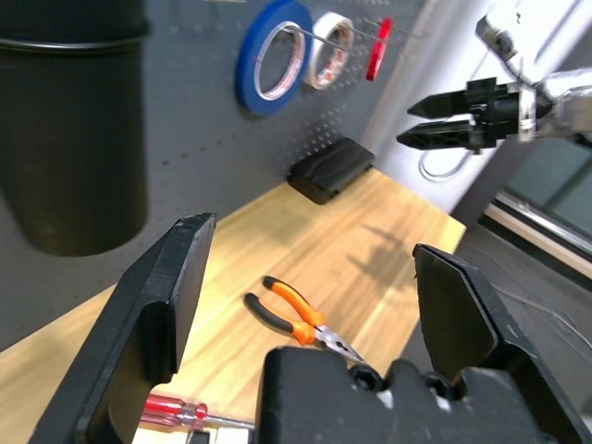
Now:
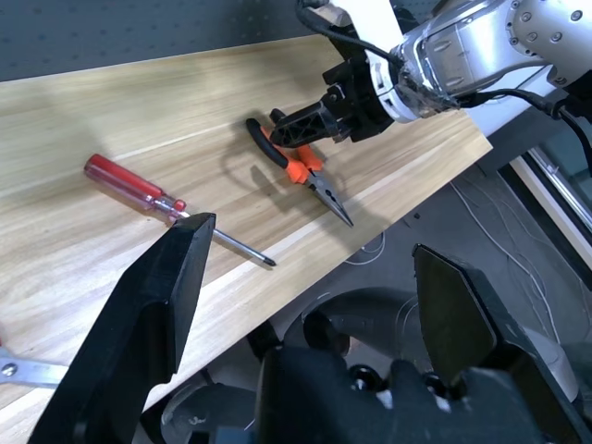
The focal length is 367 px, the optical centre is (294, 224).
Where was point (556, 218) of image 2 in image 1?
[550, 249]
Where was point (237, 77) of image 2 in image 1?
[221, 253]
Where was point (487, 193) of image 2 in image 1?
[477, 247]
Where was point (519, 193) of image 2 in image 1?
[506, 237]
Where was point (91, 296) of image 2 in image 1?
out of view
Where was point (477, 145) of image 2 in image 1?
[452, 234]
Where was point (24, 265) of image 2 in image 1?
out of view
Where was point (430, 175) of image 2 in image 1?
hidden
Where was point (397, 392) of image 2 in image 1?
on the gripper
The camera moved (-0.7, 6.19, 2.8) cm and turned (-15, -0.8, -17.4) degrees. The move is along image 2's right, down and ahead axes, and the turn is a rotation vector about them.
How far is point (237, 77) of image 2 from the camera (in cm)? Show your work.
Same point in image 1: (221, 253)
Lens distortion: small
Without the rotation = (221, 253) rotated by (15, 0.8, 17.4) degrees = (234, 135)
Parallax in y = 135 − 77 = 58 px
Pixels from centre = 135 − 224 = -89 px
Depth = (focal length × move down − pixels from centre × move ahead) / parallax = (367 × 6.19 − (-89) × 2.8) / 58 = (2271.73 − (-249.2)) / 58 = 2520.93 / 58 = 43.5 cm
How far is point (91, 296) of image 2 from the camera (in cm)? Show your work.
Same point in image 1: out of view, so can't triangulate
Estimated depth ≈ 26.7 cm
